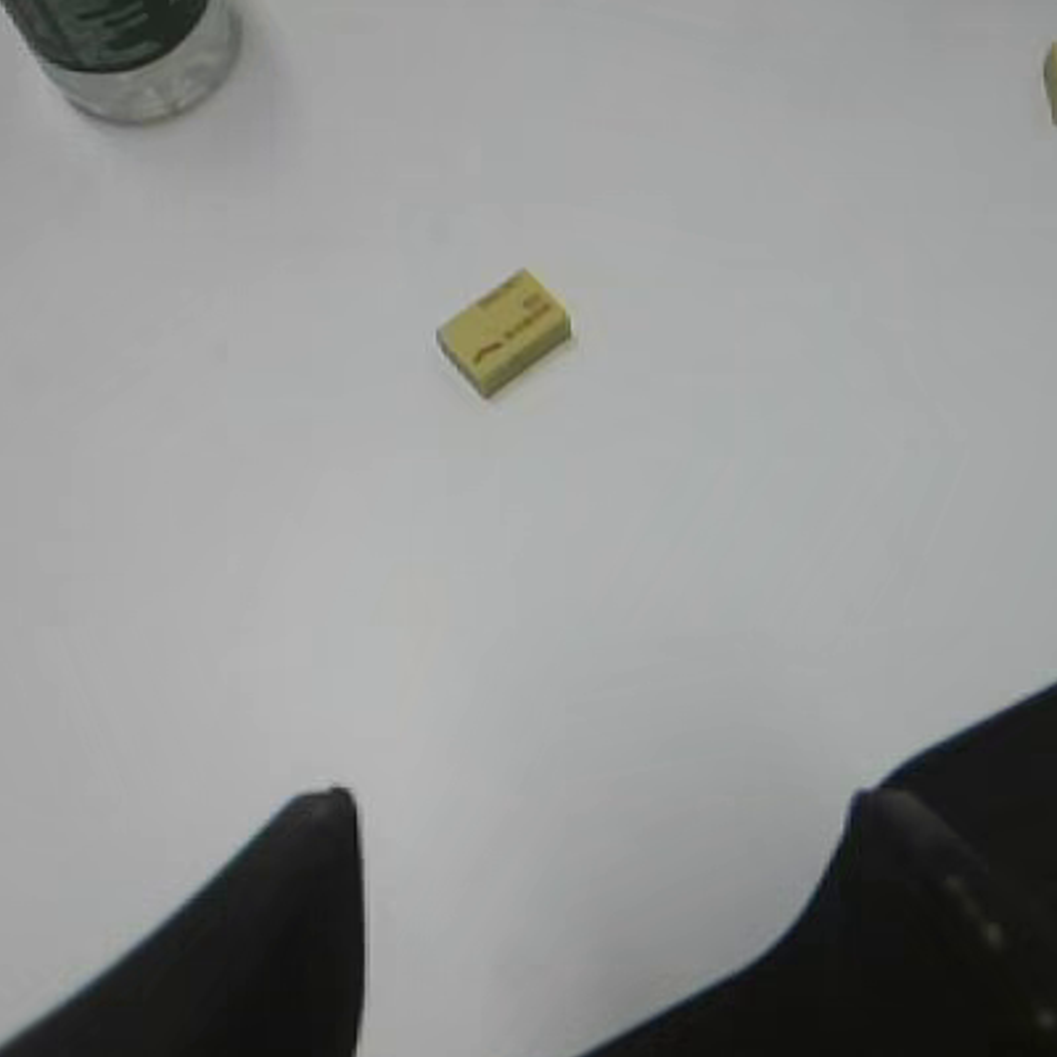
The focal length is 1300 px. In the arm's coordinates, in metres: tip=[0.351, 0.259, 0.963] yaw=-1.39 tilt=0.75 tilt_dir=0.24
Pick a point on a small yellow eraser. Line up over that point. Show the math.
Small yellow eraser: at (516, 321)
Where the gripper would land: (623, 1007)
Offset right in the picture ≈ -0.029 m
Offset up in the picture ≈ 0.177 m
Picture right, in the arm's axes = (cos(yaw), sin(yaw)) = (cos(-1.39), sin(-1.39)) = (0.180, -0.984)
Picture up, in the arm's axes = (-sin(yaw), cos(yaw)) = (0.984, 0.180)
Move = offset right × picture right + offset up × picture up = -0.029 × (0.180, -0.984) + 0.177 × (0.984, 0.180) = (0.169, 0.060) m
Target = tip + move = (0.351, 0.259) + (0.169, 0.060) = (0.520, 0.319) m
Length of the move = √(0.169² + 0.060²) = 0.179 m
Lined up already (within 0.02 m)? 0.179 ≥ 0.02, so no
